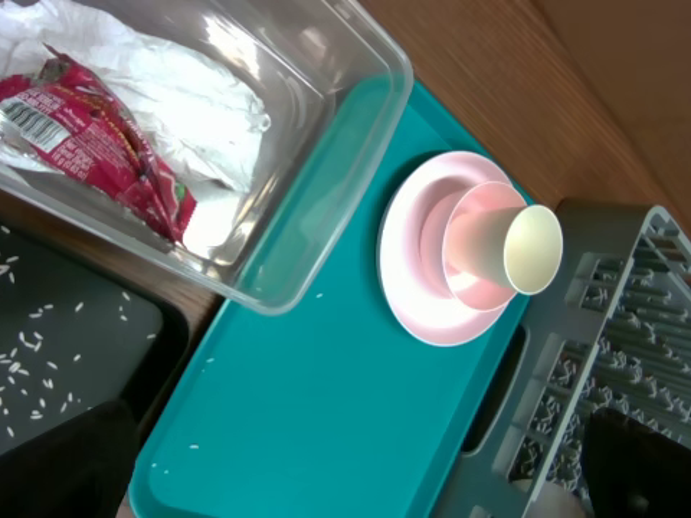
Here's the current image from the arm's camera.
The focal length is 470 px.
Prompt: What's the camera depth reading for the surface at column 507, row 269 in centimeters? Tell me briefly.
Response: That's 37.1 cm.

Prompt: Which of these two is further from the camera: the surface at column 216, row 62, the surface at column 685, row 442? Tell me briefly.
Response: The more distant is the surface at column 685, row 442.

Prompt: I'd like the distance from the camera to the surface at column 366, row 379. I need it in centimeters. Tell me briefly.
Response: Maybe 43.2 cm.

Prompt: How far does the surface at column 477, row 334 lie from the point of view of this shot in centimeters? Tell me briefly.
Response: I'd estimate 46.8 cm.

